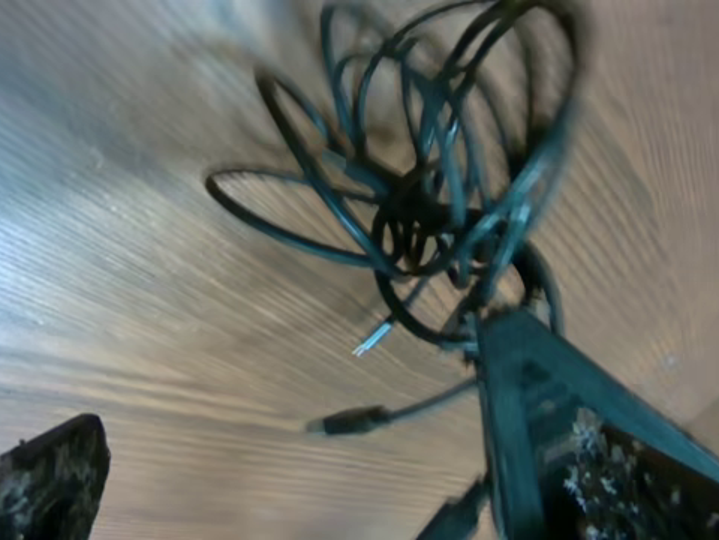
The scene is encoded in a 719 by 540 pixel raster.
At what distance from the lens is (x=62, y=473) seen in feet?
0.259

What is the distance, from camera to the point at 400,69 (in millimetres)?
215

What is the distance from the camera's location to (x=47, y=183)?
0.179 m

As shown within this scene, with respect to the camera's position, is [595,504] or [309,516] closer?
[595,504]

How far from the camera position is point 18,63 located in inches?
6.09

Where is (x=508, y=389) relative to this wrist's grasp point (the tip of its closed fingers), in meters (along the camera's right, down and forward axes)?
(0.047, 0.001, 0.048)

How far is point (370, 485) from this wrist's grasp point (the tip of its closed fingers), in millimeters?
371

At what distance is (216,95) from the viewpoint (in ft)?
0.616

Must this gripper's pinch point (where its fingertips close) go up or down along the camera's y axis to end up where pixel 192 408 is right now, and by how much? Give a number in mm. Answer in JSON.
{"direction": "down", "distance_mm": 47}

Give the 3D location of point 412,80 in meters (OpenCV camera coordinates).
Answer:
(0.024, -0.086, 0.222)

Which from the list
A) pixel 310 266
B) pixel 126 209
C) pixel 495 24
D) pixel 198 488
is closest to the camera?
pixel 126 209

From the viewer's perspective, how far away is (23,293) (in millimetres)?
198

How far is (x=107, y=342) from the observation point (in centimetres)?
23.0

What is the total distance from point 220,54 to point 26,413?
0.195m

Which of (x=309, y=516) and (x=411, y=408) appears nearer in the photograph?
(x=411, y=408)

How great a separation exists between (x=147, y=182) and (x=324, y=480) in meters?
0.290

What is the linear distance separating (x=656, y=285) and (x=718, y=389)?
0.428 metres

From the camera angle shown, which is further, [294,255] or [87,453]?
[294,255]

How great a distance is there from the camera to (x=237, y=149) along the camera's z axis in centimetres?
20.4

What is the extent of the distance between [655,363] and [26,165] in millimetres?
620

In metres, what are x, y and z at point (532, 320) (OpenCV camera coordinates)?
(0.051, 0.015, 0.145)

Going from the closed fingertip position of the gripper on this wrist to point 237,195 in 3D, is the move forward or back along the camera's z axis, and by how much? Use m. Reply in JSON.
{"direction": "forward", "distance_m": 0.121}

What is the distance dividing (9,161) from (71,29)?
0.171 feet

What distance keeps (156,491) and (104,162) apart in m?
0.225

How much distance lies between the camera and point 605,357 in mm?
493

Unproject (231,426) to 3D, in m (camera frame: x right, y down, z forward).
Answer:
(-0.081, 0.099, 0.304)

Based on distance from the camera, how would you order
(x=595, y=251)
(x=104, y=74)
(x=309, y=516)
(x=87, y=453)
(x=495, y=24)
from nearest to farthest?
1. (x=87, y=453)
2. (x=104, y=74)
3. (x=495, y=24)
4. (x=595, y=251)
5. (x=309, y=516)
